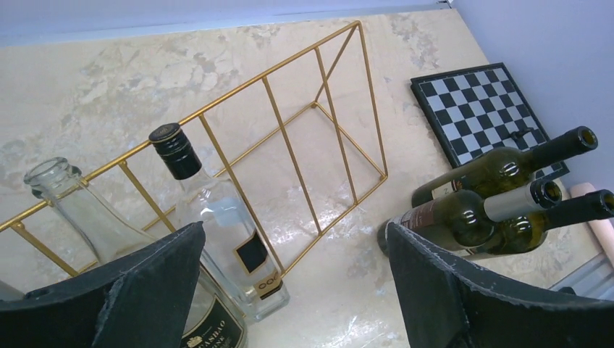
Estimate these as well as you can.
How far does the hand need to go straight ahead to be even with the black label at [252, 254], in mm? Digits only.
86
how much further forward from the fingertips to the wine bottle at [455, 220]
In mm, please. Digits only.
128
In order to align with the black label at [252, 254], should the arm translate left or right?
left
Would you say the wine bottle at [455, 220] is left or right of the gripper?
right
